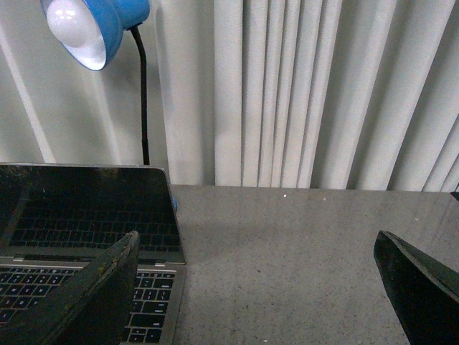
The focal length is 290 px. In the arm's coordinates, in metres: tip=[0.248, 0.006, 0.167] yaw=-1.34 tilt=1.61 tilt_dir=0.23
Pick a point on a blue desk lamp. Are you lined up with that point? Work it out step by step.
Blue desk lamp: pixel (97, 28)
Spot straight below the gripper: below the picture
Error right in the picture ≈ -0.174 m
Error up in the picture ≈ 0.318 m
Picture right, in the arm's axes = (cos(yaw), sin(yaw)) = (cos(-1.34), sin(-1.34)) = (0.229, -0.973)
Picture up, in the arm's axes = (-sin(yaw), cos(yaw)) = (0.973, 0.229)
Move = error right × picture right + error up × picture up = -0.174 × (0.229, -0.973) + 0.318 × (0.973, 0.229) = (0.270, 0.242) m
Goal = tip + move = (0.248, 0.006) + (0.270, 0.242) = (0.518, 0.248) m
Length of the move = √(0.270² + 0.242²) = 0.363 m
Lined up (within 0.02 m)? 0.363 ≥ 0.02, so no
